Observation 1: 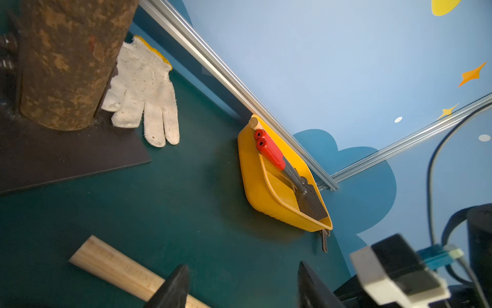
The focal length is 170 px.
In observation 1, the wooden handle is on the left.
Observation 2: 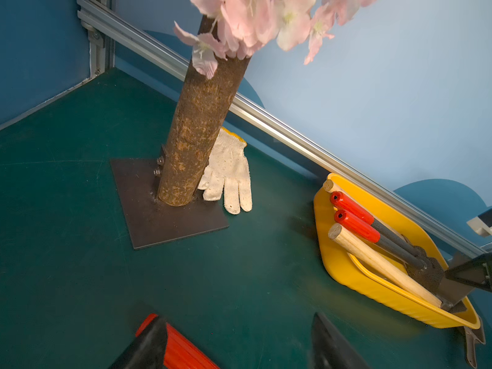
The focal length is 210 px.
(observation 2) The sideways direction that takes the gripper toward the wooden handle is right.
